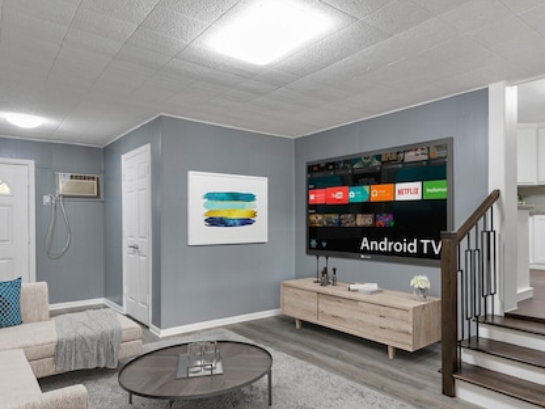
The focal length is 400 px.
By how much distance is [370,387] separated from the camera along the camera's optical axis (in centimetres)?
301

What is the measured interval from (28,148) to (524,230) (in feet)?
21.9

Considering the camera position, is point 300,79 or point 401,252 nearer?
point 300,79

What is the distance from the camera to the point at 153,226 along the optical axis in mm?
4826

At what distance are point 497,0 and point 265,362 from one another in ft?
8.60

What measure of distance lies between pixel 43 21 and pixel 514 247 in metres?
3.87

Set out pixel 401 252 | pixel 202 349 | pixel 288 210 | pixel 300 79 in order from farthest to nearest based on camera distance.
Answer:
1. pixel 288 210
2. pixel 401 252
3. pixel 300 79
4. pixel 202 349

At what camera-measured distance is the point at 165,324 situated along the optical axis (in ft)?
15.2

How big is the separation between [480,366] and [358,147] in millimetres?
2723

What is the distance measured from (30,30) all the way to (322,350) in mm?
3451

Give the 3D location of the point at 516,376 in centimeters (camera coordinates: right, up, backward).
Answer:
(177, -124, -269)

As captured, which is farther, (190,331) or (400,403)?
(190,331)

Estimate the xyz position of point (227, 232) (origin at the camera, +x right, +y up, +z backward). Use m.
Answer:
(-0.54, -0.36, -5.09)

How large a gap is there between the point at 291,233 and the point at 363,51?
3.26 meters

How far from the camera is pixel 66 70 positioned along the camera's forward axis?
3.38 meters

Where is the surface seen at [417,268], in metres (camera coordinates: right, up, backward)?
(1.52, -0.66, -4.03)

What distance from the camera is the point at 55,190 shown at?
6.34 metres

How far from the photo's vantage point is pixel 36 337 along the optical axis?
322cm

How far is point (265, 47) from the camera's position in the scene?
2794 mm

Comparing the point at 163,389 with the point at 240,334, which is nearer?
the point at 163,389

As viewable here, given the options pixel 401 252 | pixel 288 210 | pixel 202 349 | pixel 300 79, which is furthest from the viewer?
pixel 288 210

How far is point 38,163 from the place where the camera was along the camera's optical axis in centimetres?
625

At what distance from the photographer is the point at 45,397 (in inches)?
60.0
